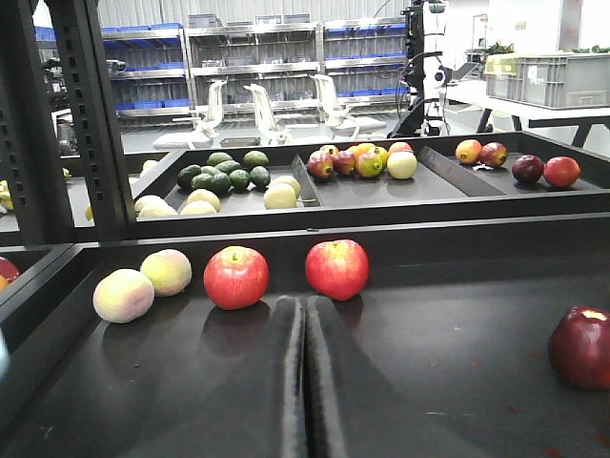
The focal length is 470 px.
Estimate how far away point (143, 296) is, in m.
0.688
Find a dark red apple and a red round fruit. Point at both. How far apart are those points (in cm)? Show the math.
Dark red apple: pixel (335, 264), depth ≈ 69.3 cm
Red round fruit: pixel (235, 274), depth ≈ 68.1 cm
Offset across the image ≈ 14.6 cm
Depth offset = 69.3 − 68.1 = 1.2 cm
Total distance = √(offset across the image² + depth offset²) = √(14.6² + 1.2²) = 14.6 cm
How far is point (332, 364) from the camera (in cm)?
8.4
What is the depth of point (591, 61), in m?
1.962
